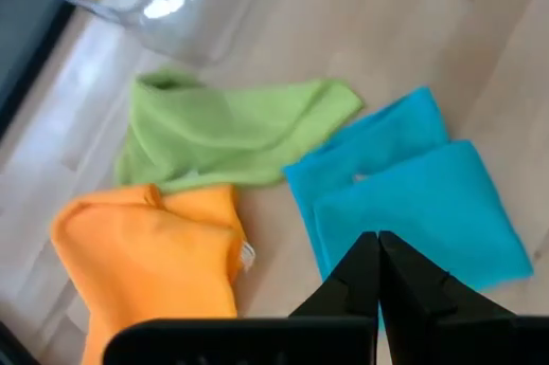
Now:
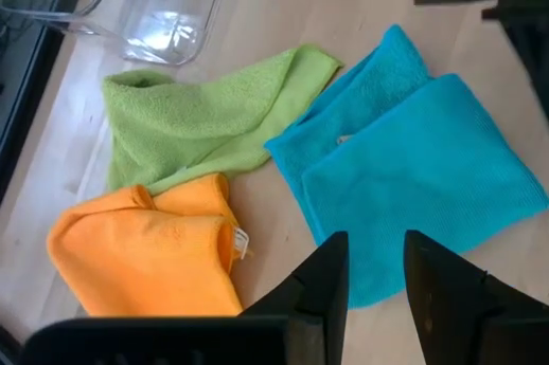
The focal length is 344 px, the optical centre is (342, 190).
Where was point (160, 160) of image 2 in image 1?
[174, 161]
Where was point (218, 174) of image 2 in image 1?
[231, 186]
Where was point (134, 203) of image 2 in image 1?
[145, 201]
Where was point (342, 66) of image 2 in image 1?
[366, 106]
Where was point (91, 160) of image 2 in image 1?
[95, 141]
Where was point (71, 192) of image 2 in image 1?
[69, 168]
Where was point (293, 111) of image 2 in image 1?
[312, 139]
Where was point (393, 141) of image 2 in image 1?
[405, 190]
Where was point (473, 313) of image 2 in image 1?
on the gripper
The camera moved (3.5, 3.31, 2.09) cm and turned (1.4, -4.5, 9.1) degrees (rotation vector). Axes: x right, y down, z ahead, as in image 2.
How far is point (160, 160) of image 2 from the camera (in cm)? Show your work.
In image 1: (174, 161)
Lens distortion: small
With the camera's turn undone = (174, 161) rotated by (-1.4, 4.5, -9.1) degrees = (205, 194)
Shift in x = 205 - 160 = 45 px
Pixels from centre = 205 - 342 = -137 px
Depth = (focal length * move right - pixels from centre * move ahead) / shift = (344 * 3.5 - (-137) * 2.09) / 45 = (1204 - (-286.33)) / 45 = 1490.33 / 45 = 33.1 cm
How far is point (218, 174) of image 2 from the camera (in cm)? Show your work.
In image 1: (231, 186)
Lens distortion: small
With the camera's turn undone = (231, 186) rotated by (-1.4, 4.5, -9.1) degrees = (261, 209)
Shift in x = 261 - 218 = 43 px
Pixels from centre = 261 - 342 = -81 px
Depth = (focal length * move right - pixels from centre * move ahead) / shift = (344 * 3.5 - (-81) * 2.09) / 43 = (1204 - (-169.29)) / 43 = 1373.29 / 43 = 31.9 cm
